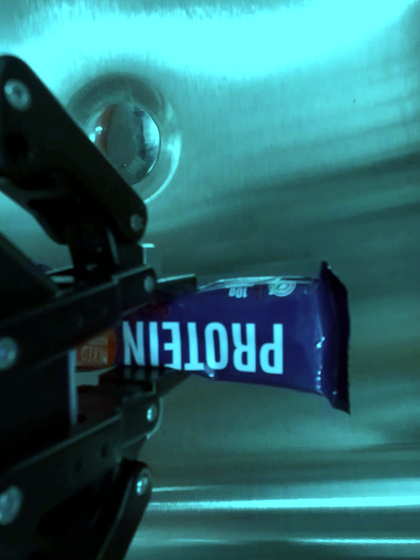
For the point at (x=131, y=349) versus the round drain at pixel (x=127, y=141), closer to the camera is the point at (x=131, y=349).
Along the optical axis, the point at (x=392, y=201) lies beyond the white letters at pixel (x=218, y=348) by 3.7 cm.
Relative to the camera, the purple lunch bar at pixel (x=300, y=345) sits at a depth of 13.0 cm.
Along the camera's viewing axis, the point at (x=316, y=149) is 18.5 cm out.
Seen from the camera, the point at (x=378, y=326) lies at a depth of 18.5 cm.
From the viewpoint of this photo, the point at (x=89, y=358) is 14.7 cm away.
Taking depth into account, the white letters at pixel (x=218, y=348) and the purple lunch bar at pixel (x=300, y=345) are 2.6 cm apart.
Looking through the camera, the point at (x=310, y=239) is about 18.7 cm away.
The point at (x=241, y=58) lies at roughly 19.1 cm from the camera.
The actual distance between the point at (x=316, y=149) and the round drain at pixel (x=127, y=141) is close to 9.2 cm.
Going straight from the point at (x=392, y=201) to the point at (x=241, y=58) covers 9.5 cm.
